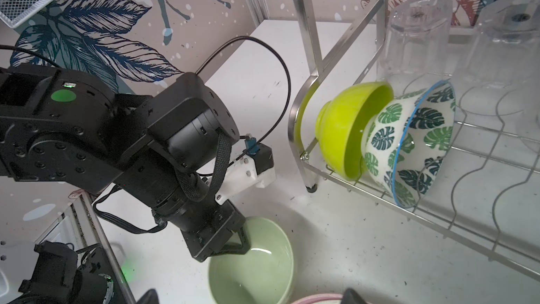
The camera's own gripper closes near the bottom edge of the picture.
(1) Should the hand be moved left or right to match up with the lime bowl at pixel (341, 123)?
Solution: Right.
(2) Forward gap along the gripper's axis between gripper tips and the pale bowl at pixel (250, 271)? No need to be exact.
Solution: 7in.
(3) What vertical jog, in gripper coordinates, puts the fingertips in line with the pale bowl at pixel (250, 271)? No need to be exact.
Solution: Down: 7in.
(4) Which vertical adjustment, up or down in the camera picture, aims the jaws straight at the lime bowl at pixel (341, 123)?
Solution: Up.
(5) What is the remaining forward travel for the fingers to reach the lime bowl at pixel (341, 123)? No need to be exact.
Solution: 7in.
